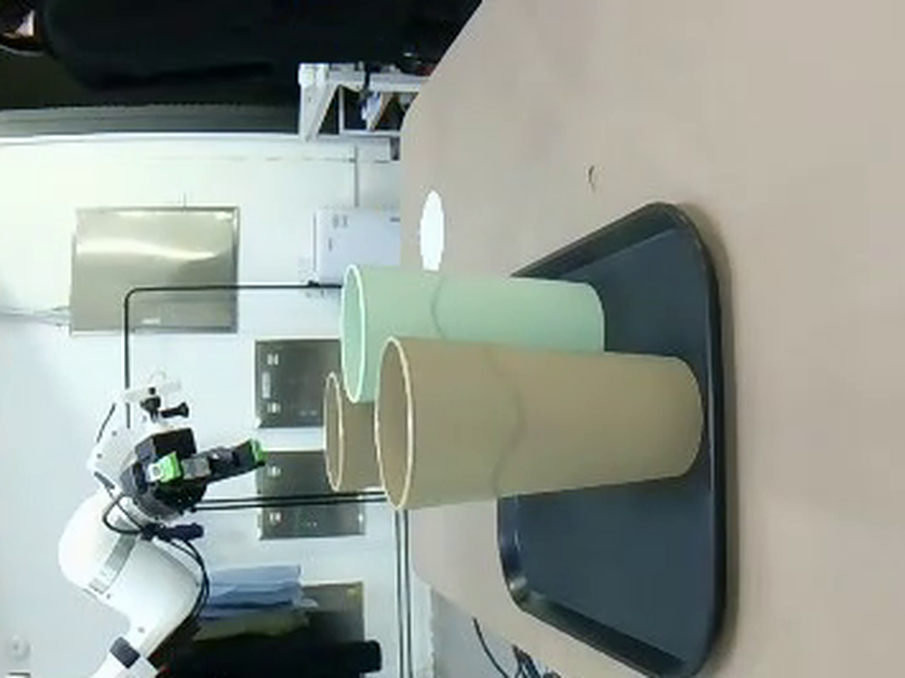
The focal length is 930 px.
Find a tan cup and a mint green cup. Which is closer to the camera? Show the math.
Tan cup: pixel (480, 421), depth: about 42.4 cm
Mint green cup: pixel (391, 302), depth: about 53.1 cm
Comparison: 42.4 < 53.1
Closer: tan cup
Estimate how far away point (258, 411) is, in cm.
423.5
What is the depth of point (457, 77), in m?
0.884
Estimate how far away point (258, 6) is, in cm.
210.9
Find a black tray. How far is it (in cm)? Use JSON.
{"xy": [618, 564], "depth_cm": 56.6}
